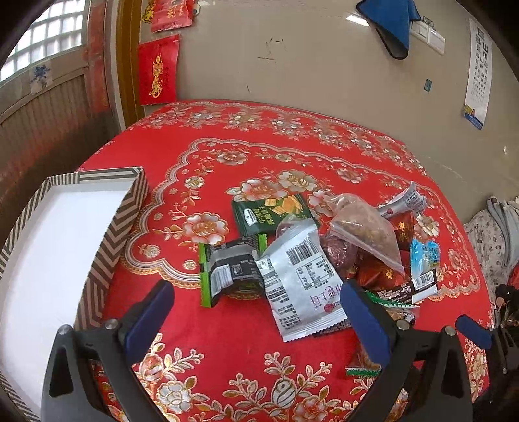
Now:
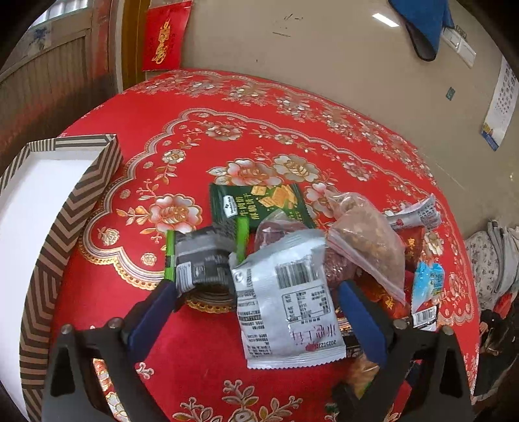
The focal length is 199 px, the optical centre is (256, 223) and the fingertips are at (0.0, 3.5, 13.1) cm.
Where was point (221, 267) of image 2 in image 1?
[253, 267]
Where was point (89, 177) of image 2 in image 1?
[126, 203]
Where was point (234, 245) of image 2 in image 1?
[258, 246]
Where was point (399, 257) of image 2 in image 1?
[390, 236]
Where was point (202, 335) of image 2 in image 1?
[243, 320]
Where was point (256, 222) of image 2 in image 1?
[273, 226]
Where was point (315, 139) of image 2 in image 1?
[310, 153]
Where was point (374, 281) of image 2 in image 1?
[373, 259]
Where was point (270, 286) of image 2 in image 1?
[286, 265]
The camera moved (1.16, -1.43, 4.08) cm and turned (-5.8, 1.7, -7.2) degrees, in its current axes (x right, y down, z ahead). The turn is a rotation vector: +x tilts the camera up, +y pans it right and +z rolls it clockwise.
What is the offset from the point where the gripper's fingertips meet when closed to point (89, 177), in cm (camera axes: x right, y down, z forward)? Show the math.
In image 1: (126, 203)
Lens distortion: too large to triangulate
Estimated depth ≈ 12.4 cm
Right of the camera ≈ -14.5 cm
Down from the camera ≈ -4.0 cm
Offset = (right, down, depth) − fingertips = (-14.5, -4.0, 12.4) − (0.0, 3.5, 13.1) = (-14.5, -7.5, -0.7) cm
Would closing now pinch that exact spot? no
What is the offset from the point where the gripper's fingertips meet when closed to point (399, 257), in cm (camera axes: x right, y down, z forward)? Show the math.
In image 1: (390, 236)
Lens distortion: noticeable, but triangulation still works here
Corrected for the turn = (390, 236) rotated by (5.8, -1.7, 7.2) degrees = (380, 232)
Disparity in y = 232 − 257 = -25 px
Pixels from centre = 232 − 223 = 9 px
Depth = (focal length × move down − pixels from centre × move ahead) / disparity = (199 × (-1.43) − 9 × 4.08) / (-25) = (-284.57 − 36.72) / (-25) = -321.29 / (-25) = 12.9 cm
Right of the camera ≈ 11.6 cm
Down from the camera ≈ 2.7 cm
Offset = (right, down, depth) − fingertips = (11.6, 2.7, 12.9) − (0.0, 3.5, 13.1) = (11.6, -0.8, -0.2) cm
Would closing now pinch that exact spot? no
